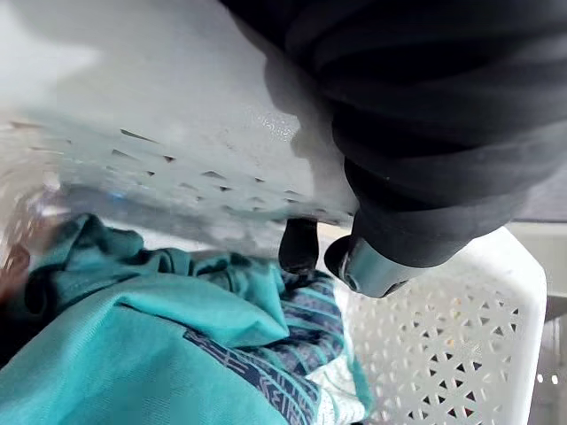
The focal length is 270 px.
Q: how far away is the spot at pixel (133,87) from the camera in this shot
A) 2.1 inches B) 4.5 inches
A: A
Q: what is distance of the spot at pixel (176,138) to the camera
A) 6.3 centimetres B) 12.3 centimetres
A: A
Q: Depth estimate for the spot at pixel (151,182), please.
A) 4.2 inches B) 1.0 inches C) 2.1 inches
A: A
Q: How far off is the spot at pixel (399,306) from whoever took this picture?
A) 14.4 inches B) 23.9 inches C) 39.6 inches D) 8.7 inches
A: D
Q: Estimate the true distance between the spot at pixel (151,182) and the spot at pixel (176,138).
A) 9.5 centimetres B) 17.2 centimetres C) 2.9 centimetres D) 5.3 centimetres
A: D
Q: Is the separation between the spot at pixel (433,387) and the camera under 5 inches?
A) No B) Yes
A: A
